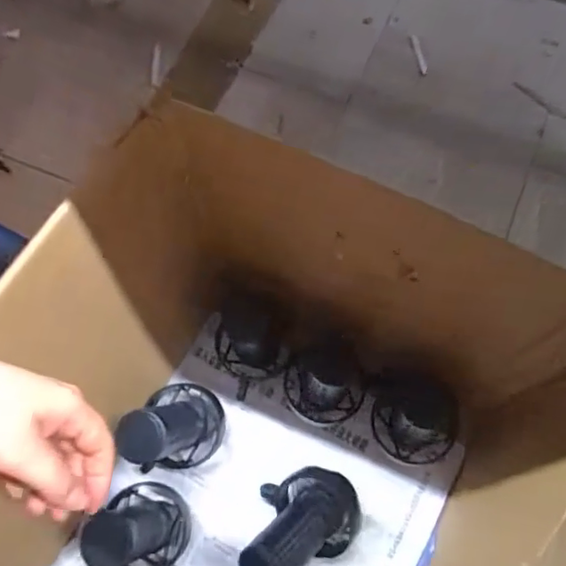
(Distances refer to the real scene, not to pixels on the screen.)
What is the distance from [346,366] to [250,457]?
17.6cm

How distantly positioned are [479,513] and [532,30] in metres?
0.692

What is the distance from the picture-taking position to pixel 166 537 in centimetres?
62.4

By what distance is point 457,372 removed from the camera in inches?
23.69

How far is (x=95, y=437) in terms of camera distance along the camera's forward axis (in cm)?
33.3

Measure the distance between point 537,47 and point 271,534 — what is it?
77.1 cm

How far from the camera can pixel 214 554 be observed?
65.6 cm

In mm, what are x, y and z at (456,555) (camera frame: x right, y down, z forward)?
(207, 326, 652)

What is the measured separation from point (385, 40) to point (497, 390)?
0.648 m

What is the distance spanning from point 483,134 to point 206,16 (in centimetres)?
54.1

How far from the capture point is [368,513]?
2.189ft

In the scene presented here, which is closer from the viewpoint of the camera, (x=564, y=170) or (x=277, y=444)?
(x=277, y=444)

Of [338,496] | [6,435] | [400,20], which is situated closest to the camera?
[6,435]

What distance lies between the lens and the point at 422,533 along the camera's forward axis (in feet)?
2.154

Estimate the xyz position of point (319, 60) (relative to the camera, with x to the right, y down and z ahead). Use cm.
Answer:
(6.6, -40.6, 102.6)

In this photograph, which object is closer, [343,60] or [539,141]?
[539,141]

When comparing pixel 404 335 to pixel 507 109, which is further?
pixel 507 109

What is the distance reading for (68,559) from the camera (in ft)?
2.130

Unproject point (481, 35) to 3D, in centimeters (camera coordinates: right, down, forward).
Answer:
(31.0, -38.8, 87.7)

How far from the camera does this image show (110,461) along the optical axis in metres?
0.344

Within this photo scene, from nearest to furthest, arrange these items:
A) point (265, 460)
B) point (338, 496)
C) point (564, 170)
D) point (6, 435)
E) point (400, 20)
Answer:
point (6, 435)
point (338, 496)
point (265, 460)
point (564, 170)
point (400, 20)

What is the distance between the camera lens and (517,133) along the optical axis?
87.9 centimetres

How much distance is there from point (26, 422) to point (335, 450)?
476mm
